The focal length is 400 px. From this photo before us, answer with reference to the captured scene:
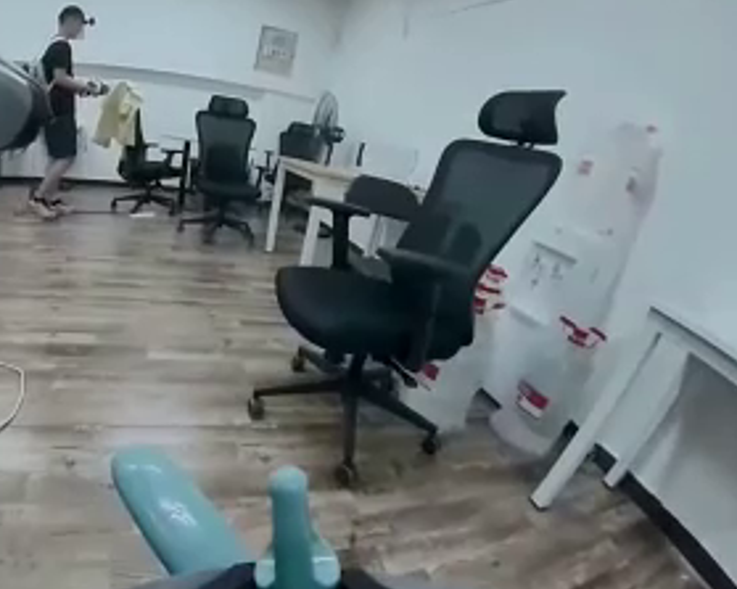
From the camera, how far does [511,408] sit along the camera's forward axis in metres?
1.54

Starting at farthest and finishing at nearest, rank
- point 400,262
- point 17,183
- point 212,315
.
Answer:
point 17,183
point 212,315
point 400,262

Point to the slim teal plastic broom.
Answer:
(291,521)

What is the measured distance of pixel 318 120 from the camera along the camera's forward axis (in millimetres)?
3904

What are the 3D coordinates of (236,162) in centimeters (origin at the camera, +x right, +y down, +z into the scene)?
(-105.3, -112.3, 318.8)

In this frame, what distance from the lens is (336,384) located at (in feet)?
4.26

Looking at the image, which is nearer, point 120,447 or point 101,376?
point 120,447

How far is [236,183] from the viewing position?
10.332 feet

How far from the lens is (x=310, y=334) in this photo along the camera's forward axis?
1.00 m

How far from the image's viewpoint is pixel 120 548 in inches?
24.87

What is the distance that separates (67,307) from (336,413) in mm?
1302

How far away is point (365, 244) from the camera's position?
360.5 centimetres

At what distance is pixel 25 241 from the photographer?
2.07 meters

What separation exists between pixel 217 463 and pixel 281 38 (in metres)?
4.90

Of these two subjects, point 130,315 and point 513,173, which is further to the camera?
point 130,315

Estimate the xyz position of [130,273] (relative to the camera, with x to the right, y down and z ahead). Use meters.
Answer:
(-1.314, -0.163, 2.005)

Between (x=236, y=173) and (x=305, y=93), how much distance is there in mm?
2131

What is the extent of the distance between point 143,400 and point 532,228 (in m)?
1.80
